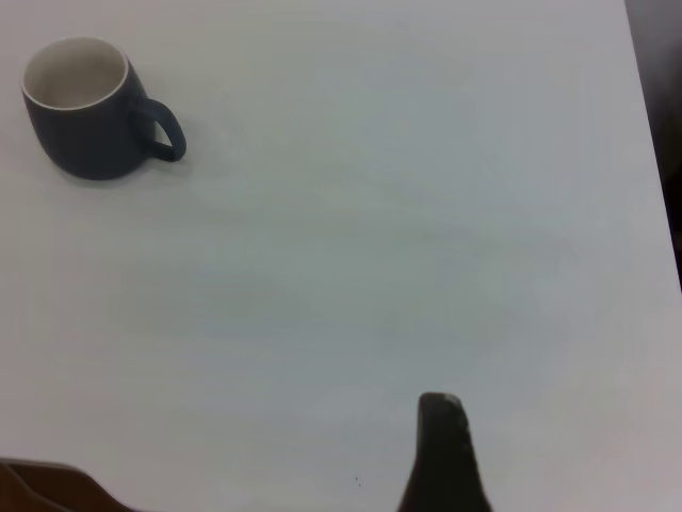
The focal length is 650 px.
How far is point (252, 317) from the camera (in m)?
0.50
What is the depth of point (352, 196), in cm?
55.7
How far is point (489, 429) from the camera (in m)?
0.47
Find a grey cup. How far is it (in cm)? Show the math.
Location: (91, 106)
Edges: (38, 140), (143, 87)
Span in the image = √((143 − 38)² + (140 − 87)²) = 118 px
Physical span ≈ 9.4 cm
Distance from the camera = focal length × physical span / span in the image = 650 × 9.4 / 118 = 51.8 cm
